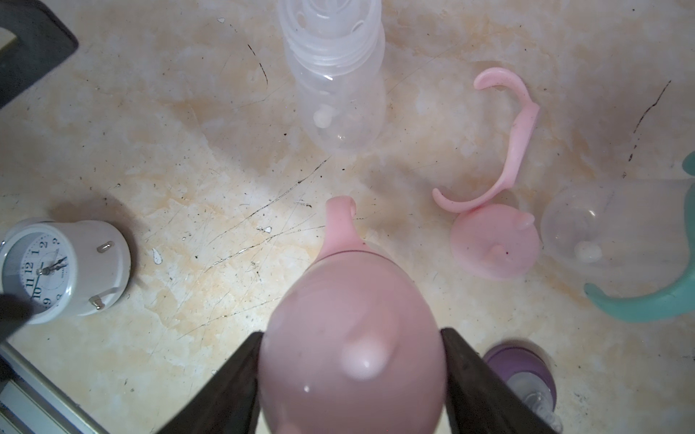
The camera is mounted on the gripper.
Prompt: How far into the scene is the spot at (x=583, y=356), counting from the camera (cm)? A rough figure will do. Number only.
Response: 24

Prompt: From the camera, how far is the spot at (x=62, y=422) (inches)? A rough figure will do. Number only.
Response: 10

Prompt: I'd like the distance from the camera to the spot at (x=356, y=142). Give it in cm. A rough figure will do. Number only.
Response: 26

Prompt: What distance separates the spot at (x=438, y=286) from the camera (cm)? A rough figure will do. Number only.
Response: 24

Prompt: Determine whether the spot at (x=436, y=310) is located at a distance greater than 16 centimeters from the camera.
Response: yes

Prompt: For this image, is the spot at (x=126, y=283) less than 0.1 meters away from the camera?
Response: no

